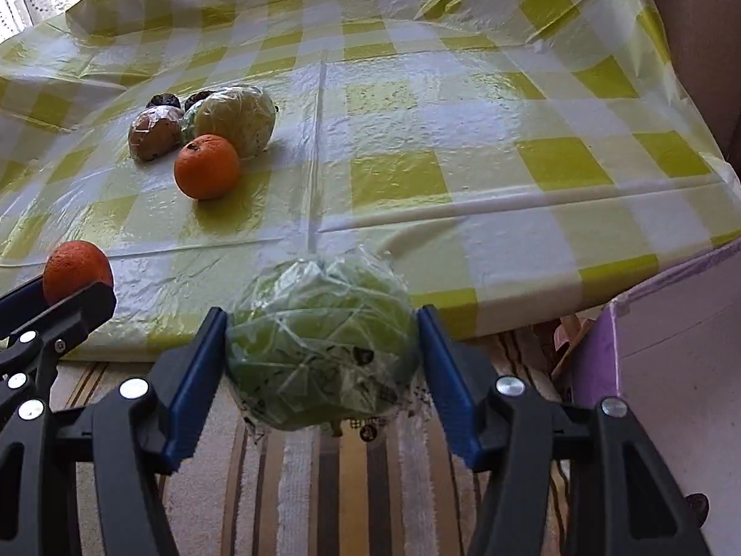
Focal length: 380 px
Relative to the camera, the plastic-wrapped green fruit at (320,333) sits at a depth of 8.9 centimeters.
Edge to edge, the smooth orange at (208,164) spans 4.4 centimeters.
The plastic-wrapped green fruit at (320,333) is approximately 5.3 centimeters in width.
